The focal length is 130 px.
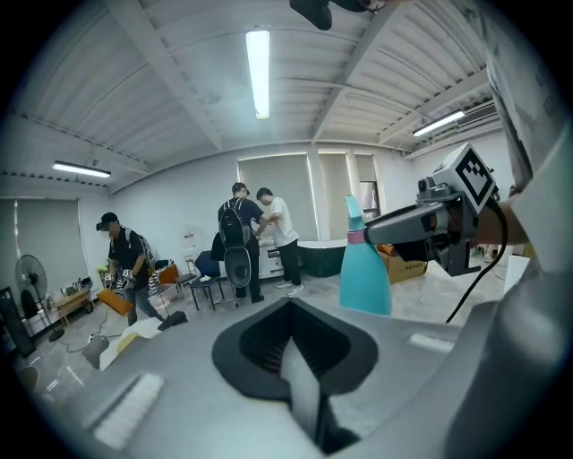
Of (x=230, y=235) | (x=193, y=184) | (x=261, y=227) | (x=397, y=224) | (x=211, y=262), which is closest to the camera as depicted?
(x=397, y=224)

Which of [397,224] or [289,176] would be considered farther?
[289,176]

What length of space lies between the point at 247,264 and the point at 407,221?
1535mm

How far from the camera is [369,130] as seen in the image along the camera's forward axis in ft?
7.496

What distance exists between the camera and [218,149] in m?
2.157

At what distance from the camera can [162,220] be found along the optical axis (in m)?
2.345

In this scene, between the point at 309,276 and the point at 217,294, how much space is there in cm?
167.1

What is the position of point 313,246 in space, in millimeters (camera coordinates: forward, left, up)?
(2264, -444, -275)

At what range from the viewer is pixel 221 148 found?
2199mm

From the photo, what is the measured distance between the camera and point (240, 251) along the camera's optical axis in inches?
58.05

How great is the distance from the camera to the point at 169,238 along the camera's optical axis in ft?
7.864

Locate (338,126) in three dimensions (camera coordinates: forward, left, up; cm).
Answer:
(221.4, -102.2, 208.4)

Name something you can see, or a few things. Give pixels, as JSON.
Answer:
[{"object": "bottle", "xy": [363, 273]}]

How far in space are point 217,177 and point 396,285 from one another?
11.890ft

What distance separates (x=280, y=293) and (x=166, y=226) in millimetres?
2793

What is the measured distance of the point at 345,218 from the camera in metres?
2.922

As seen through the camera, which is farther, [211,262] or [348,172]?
[348,172]

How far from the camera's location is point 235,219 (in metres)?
1.398
